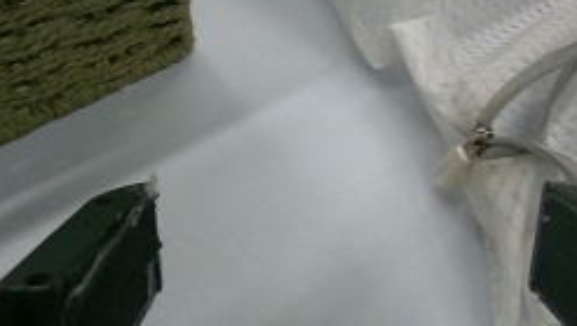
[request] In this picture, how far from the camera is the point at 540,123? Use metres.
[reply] 0.200 meters
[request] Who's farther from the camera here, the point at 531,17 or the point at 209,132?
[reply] The point at 531,17
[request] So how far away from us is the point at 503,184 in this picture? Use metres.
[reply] 0.175 meters
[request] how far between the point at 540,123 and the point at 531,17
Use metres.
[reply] 0.059 meters
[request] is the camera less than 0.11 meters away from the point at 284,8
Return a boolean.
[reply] False
